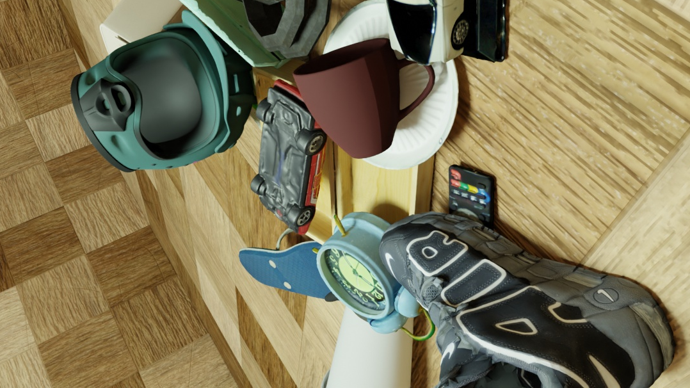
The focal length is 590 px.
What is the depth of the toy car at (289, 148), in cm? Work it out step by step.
Edges: (296, 88), (287, 226)
Actual size ≈ 15.8 cm
Apparent size = √((296 − 287)² + (226 − 88)²) = 138 px
Depth = focal length × actual size / apparent size = 590 × 15.8 / 138 = 67.6 cm
